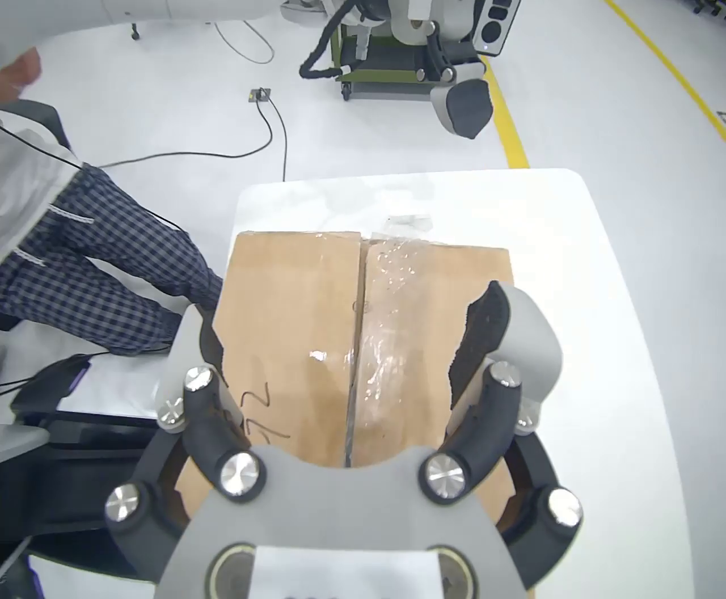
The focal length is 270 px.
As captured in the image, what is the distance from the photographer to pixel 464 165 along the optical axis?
1262mm

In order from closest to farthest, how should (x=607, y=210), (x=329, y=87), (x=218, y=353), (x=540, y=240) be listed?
(x=218, y=353)
(x=540, y=240)
(x=607, y=210)
(x=329, y=87)

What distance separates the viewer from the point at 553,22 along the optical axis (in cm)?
163.1

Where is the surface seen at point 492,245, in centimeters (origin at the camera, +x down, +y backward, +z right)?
(-6.4, -41.1, 21.8)

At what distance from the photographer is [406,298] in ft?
0.709

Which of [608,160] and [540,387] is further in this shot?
[608,160]

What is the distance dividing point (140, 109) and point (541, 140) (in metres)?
2.168

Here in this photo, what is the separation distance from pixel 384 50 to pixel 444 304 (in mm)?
1579

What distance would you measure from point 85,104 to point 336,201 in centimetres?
214.8

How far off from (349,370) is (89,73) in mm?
2742

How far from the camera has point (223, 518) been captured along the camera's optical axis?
51 millimetres

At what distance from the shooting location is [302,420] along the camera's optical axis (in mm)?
189

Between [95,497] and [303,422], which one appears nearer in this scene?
[303,422]

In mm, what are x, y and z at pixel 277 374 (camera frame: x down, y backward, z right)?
(66, -204, -56)

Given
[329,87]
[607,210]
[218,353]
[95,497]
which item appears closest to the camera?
[218,353]

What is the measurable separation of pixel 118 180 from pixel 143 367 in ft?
3.768

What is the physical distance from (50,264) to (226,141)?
1054 millimetres

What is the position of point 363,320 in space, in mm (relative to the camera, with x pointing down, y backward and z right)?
(26, -212, 9)

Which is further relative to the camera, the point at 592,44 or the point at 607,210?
the point at 592,44

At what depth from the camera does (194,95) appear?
1485mm

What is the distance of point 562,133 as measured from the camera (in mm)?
1271

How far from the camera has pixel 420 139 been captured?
132.3 cm

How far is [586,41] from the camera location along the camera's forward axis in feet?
5.071
